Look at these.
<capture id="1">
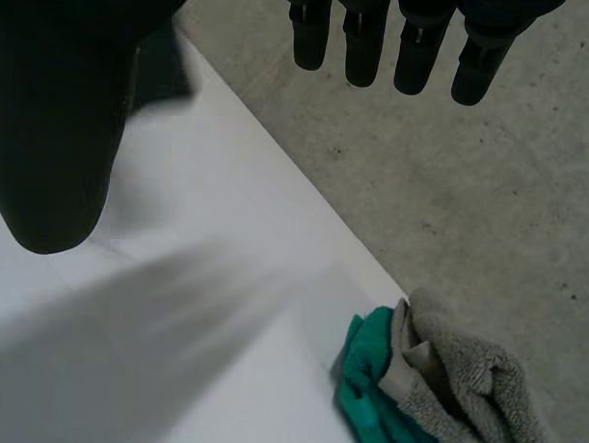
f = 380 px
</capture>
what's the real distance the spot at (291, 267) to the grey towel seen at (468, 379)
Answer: The distance is about 21cm.
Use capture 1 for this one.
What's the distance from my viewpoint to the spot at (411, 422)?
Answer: I'd estimate 29cm.
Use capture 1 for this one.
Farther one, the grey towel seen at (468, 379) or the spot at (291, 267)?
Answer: The spot at (291, 267) sits farther back.
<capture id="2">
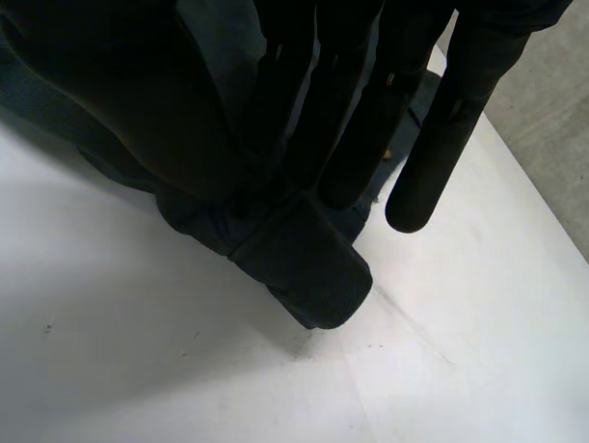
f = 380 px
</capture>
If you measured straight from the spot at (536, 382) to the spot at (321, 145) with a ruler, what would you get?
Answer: Around 22cm, point to point.
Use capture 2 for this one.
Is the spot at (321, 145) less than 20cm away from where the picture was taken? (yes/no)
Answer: Yes
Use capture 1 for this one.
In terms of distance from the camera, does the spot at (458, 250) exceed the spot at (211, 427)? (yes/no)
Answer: Yes
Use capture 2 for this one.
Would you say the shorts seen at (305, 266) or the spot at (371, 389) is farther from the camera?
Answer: My answer is the spot at (371, 389).
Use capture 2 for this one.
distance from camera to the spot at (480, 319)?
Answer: Its depth is about 23cm.
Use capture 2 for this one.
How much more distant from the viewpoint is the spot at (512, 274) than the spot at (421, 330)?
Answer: 11cm more distance.
